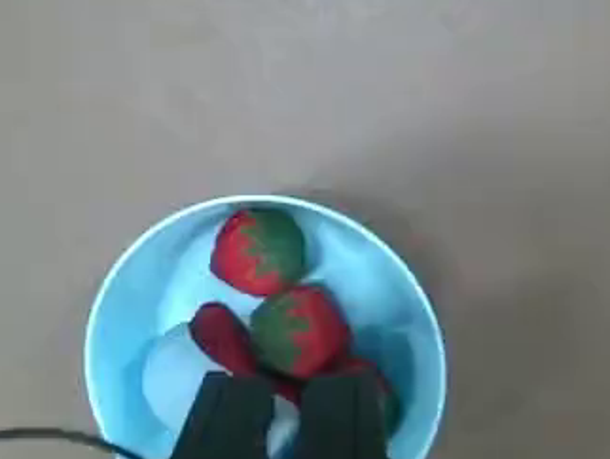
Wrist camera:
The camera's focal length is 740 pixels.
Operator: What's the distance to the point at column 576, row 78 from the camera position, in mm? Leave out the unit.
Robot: 262
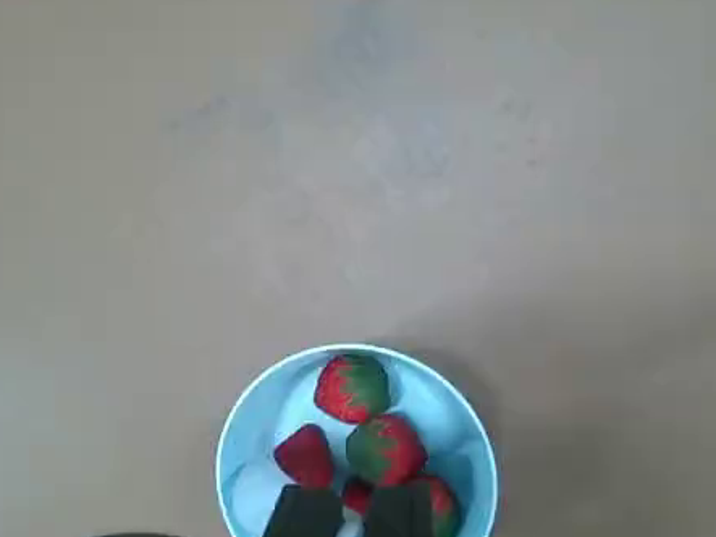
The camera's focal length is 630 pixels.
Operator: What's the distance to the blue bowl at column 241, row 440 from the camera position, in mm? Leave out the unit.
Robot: 274
